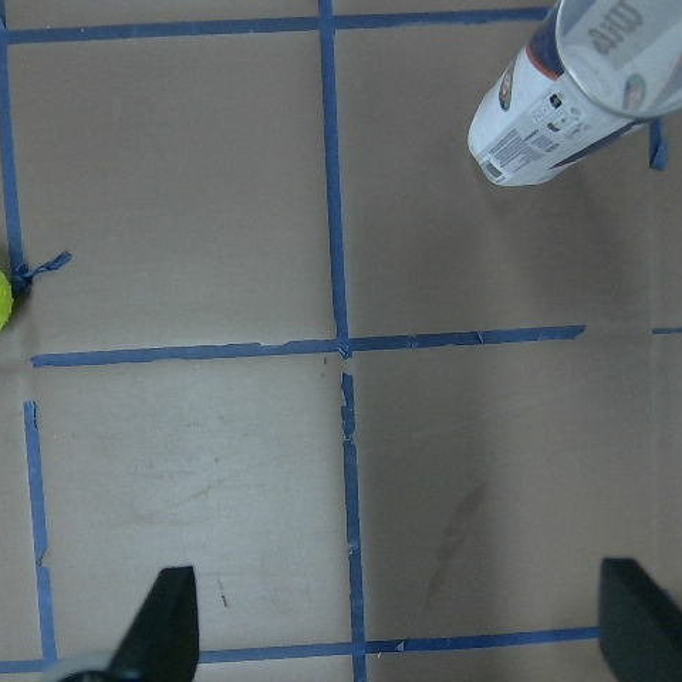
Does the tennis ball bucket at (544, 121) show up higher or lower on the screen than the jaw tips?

higher

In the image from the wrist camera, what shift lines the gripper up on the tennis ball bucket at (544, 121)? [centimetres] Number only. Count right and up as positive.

10.0, 15.8

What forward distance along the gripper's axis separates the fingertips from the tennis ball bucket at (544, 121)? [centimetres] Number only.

21.9

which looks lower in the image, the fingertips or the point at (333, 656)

the point at (333, 656)

